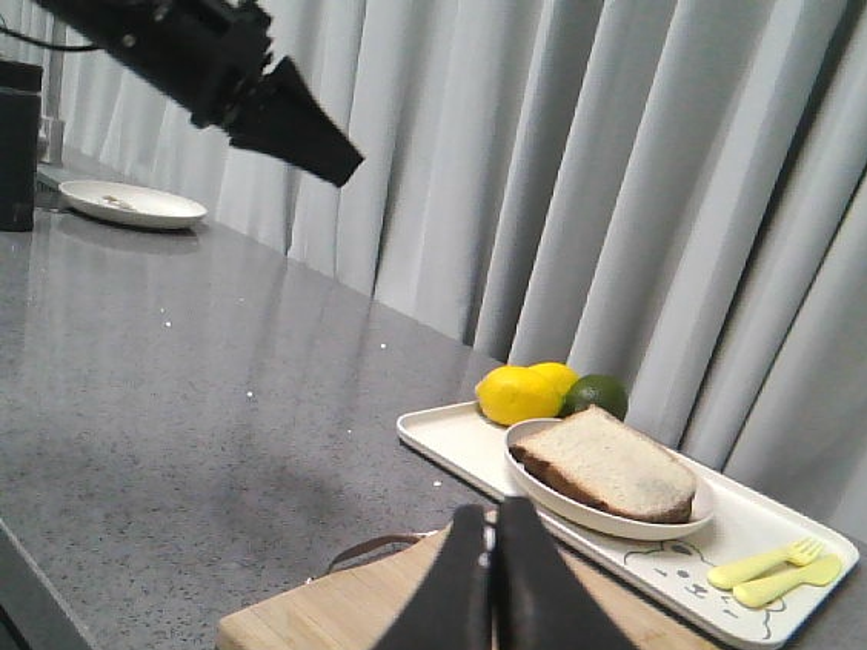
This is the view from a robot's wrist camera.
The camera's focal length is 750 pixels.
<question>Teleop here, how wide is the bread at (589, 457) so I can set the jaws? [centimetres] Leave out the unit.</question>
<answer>14.2</answer>
